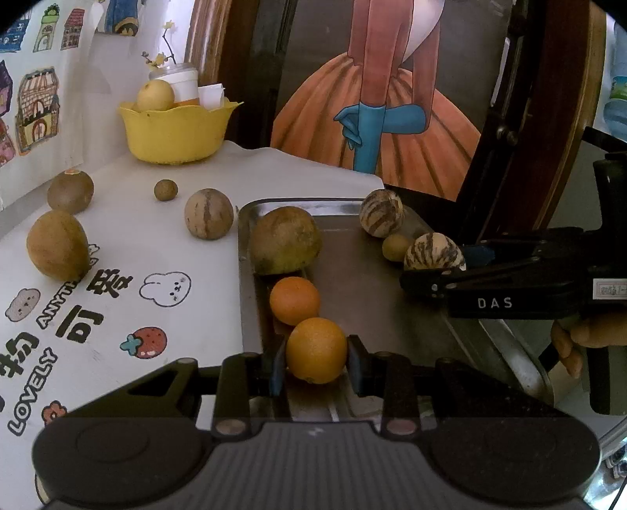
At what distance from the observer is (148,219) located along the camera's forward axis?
0.269m

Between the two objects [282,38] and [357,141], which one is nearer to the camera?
[282,38]

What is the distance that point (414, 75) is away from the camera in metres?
0.617

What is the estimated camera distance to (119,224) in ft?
0.824

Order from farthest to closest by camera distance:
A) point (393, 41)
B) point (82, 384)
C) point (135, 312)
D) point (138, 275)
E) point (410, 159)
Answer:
point (410, 159)
point (393, 41)
point (138, 275)
point (135, 312)
point (82, 384)

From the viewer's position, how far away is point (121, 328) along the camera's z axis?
15.9 cm

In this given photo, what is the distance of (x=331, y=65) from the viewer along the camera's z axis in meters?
0.610

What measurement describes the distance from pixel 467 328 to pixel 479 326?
0.014 m

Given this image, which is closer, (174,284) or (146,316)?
(146,316)

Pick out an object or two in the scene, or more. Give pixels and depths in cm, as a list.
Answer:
- big brown fruit (285,240): 20.5 cm
- small brown fruit (396,247): 26.1 cm
- yellow bowl (176,133): 34.9 cm
- striped melon (381,213): 27.8 cm
- steel tray (353,275): 25.2 cm
- striped fruit (209,214): 24.3 cm

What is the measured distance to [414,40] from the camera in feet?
1.818

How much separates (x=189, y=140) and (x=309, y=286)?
327 mm

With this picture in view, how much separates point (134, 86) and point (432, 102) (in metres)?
0.728

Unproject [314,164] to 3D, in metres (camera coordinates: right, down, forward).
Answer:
(-0.003, -0.203, 0.519)

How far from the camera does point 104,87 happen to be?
0.296 metres

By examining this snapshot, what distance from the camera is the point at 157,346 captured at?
0.157 meters

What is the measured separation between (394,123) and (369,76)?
0.489 ft

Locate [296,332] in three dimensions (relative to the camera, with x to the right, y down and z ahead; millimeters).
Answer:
(-10, 30, 147)
